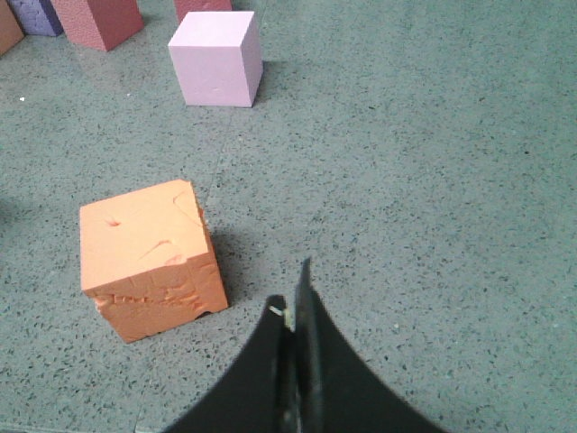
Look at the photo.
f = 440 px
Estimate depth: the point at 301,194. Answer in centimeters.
About 32.9cm from the camera.
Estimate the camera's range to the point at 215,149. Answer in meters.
It's 0.371m away.
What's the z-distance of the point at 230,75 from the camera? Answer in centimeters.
Depth: 38.3cm.
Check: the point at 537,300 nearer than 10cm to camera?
No
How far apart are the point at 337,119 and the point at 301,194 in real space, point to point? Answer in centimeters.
It's about 9.2cm.
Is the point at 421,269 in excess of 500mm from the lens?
No
